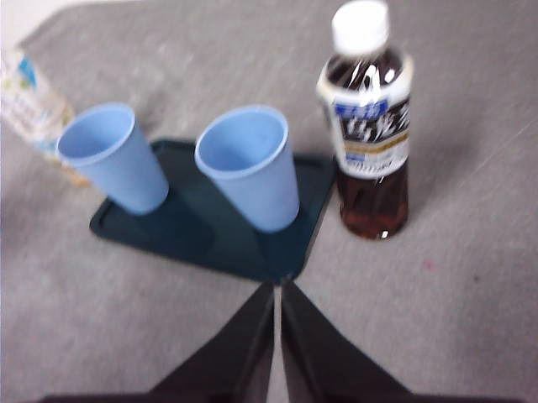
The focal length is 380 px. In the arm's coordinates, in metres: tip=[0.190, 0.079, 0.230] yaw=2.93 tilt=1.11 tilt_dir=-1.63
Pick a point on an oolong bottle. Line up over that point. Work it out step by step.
Oolong bottle: pixel (369, 126)
Where the gripper would land: below the picture
Error right in the picture ~ 0.046 m
Error up in the picture ~ 0.141 m
Picture right, in the arm's axes = (cos(yaw), sin(yaw)) = (cos(2.93), sin(2.93)) = (-0.978, 0.210)
Picture up, in the arm's axes = (-sin(yaw), cos(yaw)) = (-0.210, -0.978)
Move = error right * picture right + error up * picture up = 0.046 * (-0.978, 0.210) + 0.141 * (-0.210, -0.978) = (-0.075, -0.128) m
Goal = tip + move = (0.190, 0.079) + (-0.075, -0.128) = (0.115, -0.049) m
Length of the move = sqrt((-0.075)**2 + (-0.128)**2) = 0.148 m
Lined up already (within 0.02 m)? 0.148 >= 0.02, so no
